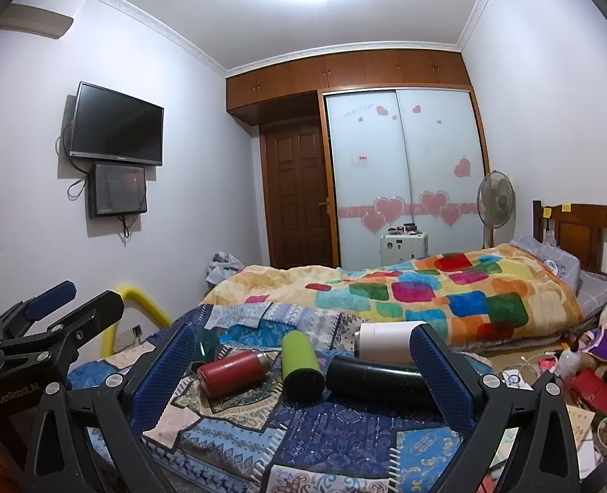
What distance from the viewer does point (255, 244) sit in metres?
3.065

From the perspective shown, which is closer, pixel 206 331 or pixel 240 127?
pixel 206 331

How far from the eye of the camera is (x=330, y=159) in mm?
2263

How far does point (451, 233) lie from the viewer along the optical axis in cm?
205.5

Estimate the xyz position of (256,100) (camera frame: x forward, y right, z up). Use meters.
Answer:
(2.335, -0.480, 1.520)

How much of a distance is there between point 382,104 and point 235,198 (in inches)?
69.64

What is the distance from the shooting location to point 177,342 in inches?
3.57

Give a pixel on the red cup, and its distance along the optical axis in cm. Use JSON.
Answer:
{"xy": [231, 372], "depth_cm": 38.1}

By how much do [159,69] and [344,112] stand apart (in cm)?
168.8

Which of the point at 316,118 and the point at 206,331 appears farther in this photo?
the point at 316,118

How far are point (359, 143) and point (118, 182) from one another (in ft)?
6.434

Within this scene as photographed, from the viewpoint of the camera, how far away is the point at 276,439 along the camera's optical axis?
0.269m

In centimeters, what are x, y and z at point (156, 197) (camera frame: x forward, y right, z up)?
(153.0, -99.9, 34.4)

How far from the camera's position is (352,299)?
812 mm

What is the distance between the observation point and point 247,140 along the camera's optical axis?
2.926 meters

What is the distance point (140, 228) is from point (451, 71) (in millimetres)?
2994

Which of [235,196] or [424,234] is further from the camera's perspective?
[235,196]

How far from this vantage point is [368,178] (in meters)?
2.225
